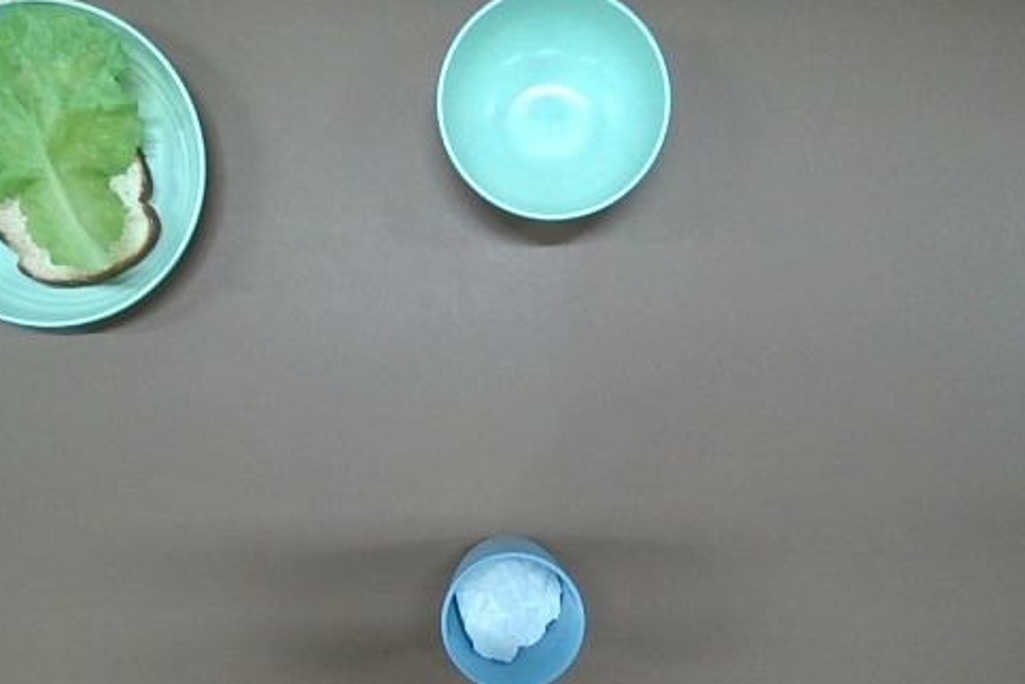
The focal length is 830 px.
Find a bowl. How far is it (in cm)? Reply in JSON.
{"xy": [552, 86], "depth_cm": 51.1}
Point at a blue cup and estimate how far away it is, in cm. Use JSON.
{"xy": [548, 659], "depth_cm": 47.9}
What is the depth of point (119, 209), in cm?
50.5
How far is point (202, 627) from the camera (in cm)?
55.4
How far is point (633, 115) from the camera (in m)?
0.496
